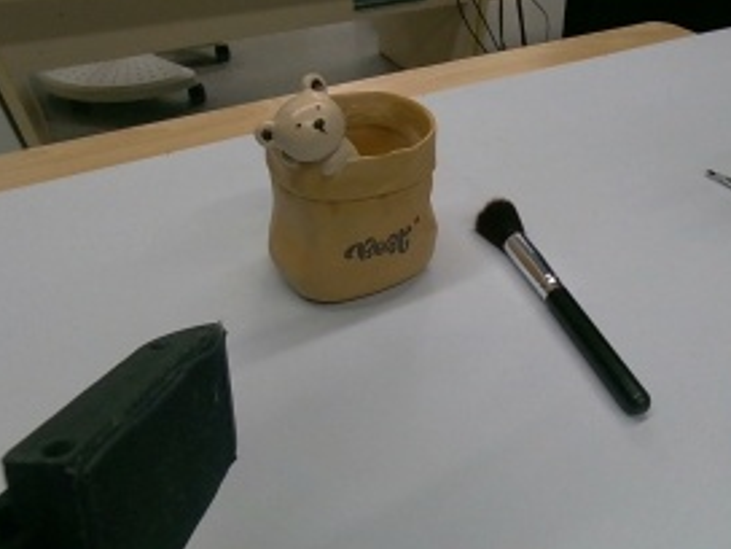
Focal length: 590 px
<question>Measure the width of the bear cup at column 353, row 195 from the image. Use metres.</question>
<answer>0.071 metres, roughly.</answer>
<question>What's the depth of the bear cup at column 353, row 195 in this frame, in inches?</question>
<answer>Approximately 9.8 inches.</answer>
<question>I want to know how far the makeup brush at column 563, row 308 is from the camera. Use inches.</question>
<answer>Its depth is about 11.0 inches.</answer>
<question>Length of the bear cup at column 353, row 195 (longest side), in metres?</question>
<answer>Around 0.102 metres long.</answer>
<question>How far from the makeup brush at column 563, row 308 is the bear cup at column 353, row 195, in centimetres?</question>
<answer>I'd say 11.2 centimetres.</answer>
